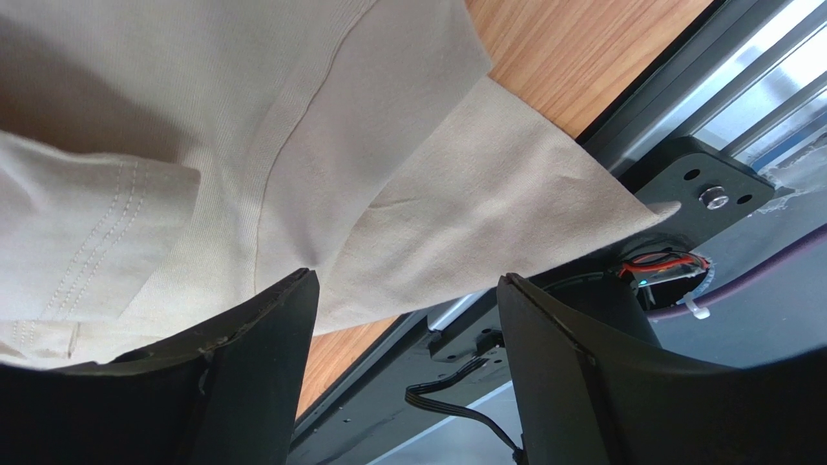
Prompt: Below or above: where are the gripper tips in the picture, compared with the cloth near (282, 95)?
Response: below

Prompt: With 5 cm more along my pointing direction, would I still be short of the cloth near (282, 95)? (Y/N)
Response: N

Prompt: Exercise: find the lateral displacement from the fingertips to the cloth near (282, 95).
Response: left by 3.8 cm

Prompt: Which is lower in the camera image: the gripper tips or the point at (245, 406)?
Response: the point at (245, 406)

